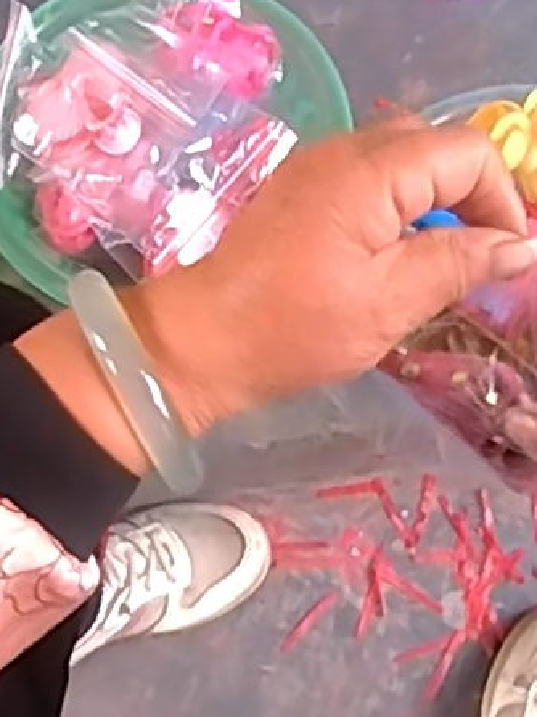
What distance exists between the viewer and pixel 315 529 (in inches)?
31.27

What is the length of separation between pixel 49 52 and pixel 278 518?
0.41 m

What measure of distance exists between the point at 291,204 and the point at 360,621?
569 mm

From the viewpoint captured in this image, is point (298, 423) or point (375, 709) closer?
point (298, 423)

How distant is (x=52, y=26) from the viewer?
2.008 ft

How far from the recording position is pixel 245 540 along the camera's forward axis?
0.74 meters

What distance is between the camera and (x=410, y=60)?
0.70 meters

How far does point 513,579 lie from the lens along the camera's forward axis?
2.609 ft

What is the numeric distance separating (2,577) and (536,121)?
18.56 inches

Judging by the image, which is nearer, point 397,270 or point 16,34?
point 397,270

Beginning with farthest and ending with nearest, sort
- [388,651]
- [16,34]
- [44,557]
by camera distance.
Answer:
[388,651]
[16,34]
[44,557]

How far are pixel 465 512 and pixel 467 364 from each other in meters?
0.52

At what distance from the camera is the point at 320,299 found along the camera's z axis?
0.27 meters

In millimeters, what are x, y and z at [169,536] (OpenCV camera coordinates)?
(-75, 132, 724)

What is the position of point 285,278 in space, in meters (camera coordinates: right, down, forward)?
(0.005, -0.022, 0.269)

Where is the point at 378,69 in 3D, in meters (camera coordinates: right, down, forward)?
(0.079, -0.209, 0.698)

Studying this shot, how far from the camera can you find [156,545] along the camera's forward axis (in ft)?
2.35

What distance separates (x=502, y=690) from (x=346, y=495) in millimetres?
181

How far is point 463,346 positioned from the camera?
0.32m

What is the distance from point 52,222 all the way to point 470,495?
0.42m

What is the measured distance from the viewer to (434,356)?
12.46 inches

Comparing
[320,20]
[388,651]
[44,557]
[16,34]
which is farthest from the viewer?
[388,651]
